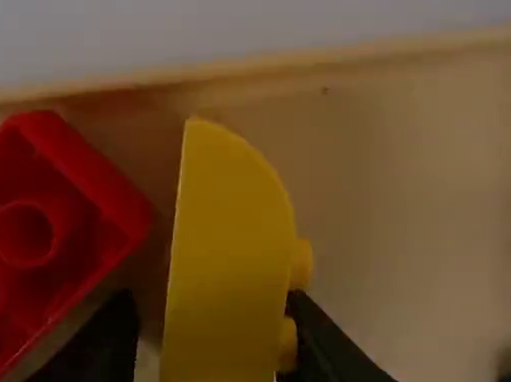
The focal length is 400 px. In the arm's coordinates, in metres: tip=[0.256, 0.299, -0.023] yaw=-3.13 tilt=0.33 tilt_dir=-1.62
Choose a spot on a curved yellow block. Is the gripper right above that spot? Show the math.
Curved yellow block: at (226, 271)
Where the gripper would land: (207, 306)
Error right in the picture ≈ 0.002 m
Error up in the picture ≈ 0.019 m
Picture right, in the arm's axes = (cos(yaw), sin(yaw)) = (cos(-3.13), sin(-3.13)) = (-1.000, -0.012)
Picture up, in the arm's axes = (-sin(yaw), cos(yaw)) = (0.012, -1.000)
Move = error right * picture right + error up * picture up = 0.002 * (-1.000, -0.012) + 0.019 * (0.012, -1.000) = (-0.002, -0.019) m
Target = tip + move = (0.256, 0.299) + (-0.002, -0.019) = (0.254, 0.280) m
Distance to move = sqrt((-0.002)^2 + (-0.019)^2) = 0.019 m
Lined up (within 0.02 m)? 0.019 < 0.02, so yes
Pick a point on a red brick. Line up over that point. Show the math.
Red brick: at (16, 250)
Where the gripper would land: (207, 306)
Error right in the picture ≈ -0.037 m
Error up in the picture ≈ 0.020 m
Picture right, in the arm's axes = (cos(yaw), sin(yaw)) = (cos(-3.13), sin(-3.13)) = (-1.000, -0.012)
Picture up, in the arm's axes = (-sin(yaw), cos(yaw)) = (0.012, -1.000)
Move = error right * picture right + error up * picture up = -0.037 * (-1.000, -0.012) + 0.020 * (0.012, -1.000) = (0.037, -0.020) m
Target = tip + move = (0.256, 0.299) + (0.037, -0.020) = (0.293, 0.279) m
Distance to move = sqrt(0.037^2 + (-0.020)^2) = 0.042 m
Lined up already (within 0.02 m)? 0.042 >= 0.02, so no
